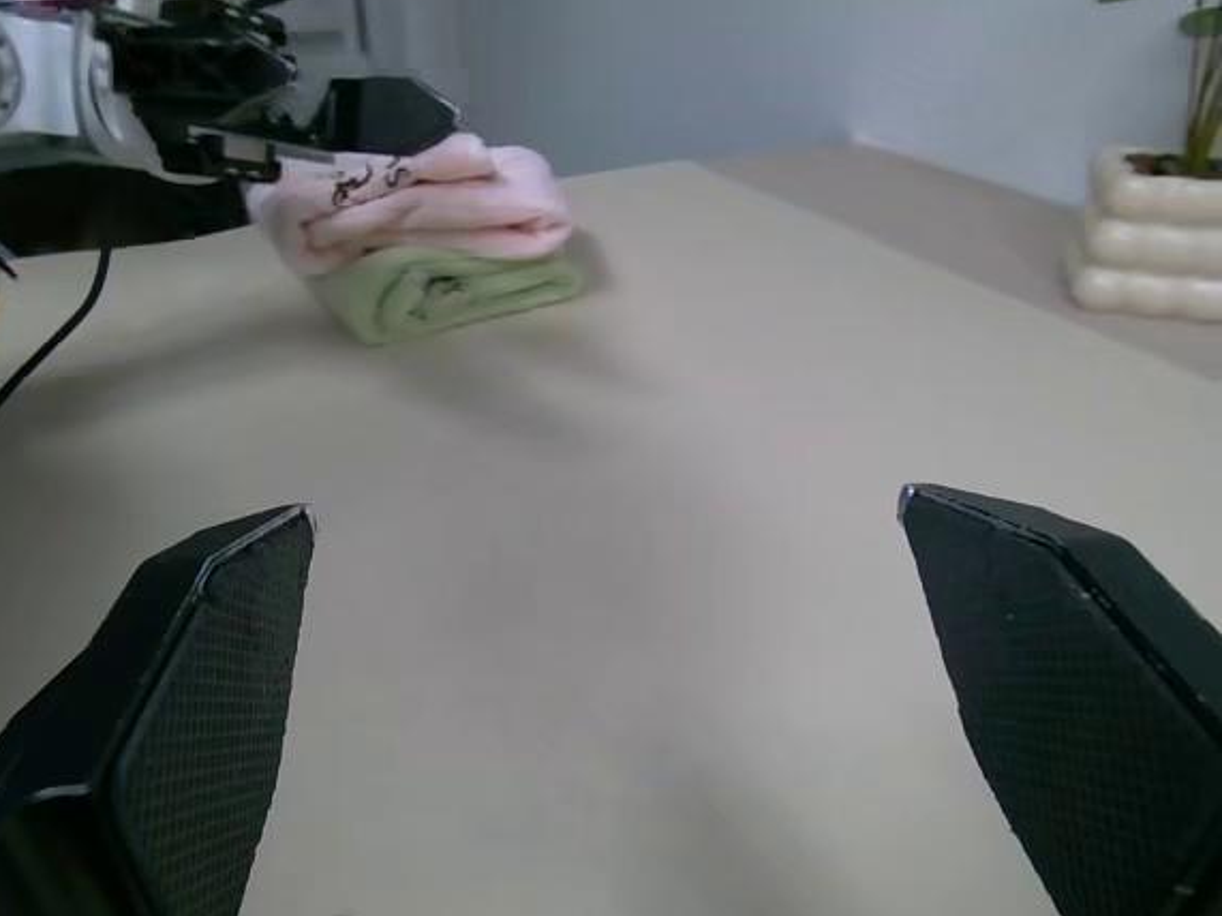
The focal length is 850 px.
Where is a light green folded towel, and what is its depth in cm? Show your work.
Pixel: (456, 289)
Edges: (328, 308), (576, 259)
Apparent size = √((576 − 328)² + (308 − 259)²) = 253 px
Actual size ≈ 15.5 cm
Depth = focal length × actual size ÷ apparent size = 850 × 15.5 ÷ 253 = 52.1 cm
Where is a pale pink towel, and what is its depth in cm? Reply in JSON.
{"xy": [424, 187], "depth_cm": 48.1}
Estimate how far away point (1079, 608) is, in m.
0.070
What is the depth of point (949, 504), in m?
0.092
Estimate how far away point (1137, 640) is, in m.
0.064
